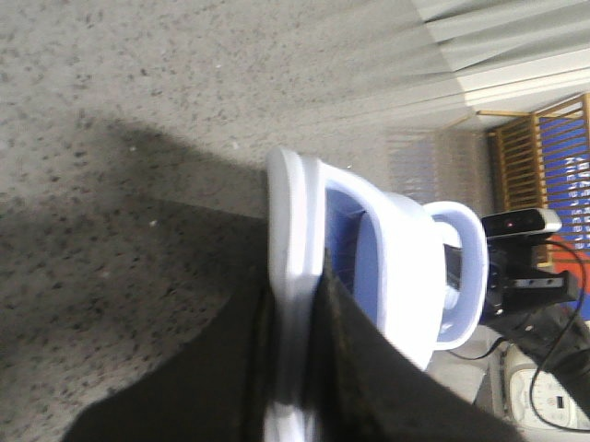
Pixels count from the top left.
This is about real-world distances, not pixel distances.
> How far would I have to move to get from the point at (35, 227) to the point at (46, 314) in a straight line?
2.7 cm
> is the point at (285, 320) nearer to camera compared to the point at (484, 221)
yes
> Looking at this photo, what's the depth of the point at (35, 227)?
14.1 cm
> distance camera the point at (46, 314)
14.1 cm
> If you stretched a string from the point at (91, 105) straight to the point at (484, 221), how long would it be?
42.9 cm
